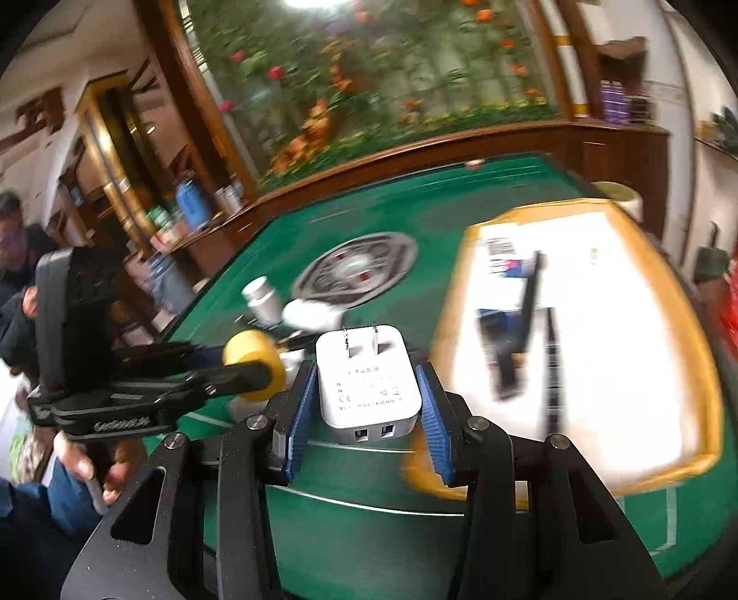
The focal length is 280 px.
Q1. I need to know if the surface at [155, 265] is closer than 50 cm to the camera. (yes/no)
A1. No

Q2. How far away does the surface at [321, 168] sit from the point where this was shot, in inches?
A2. 54.3 in

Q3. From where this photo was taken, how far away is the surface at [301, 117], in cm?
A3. 122.3 cm

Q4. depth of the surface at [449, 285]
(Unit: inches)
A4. 11.8 in

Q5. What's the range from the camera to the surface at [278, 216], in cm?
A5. 84.8 cm

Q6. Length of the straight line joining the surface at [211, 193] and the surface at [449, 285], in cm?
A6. 177.4 cm

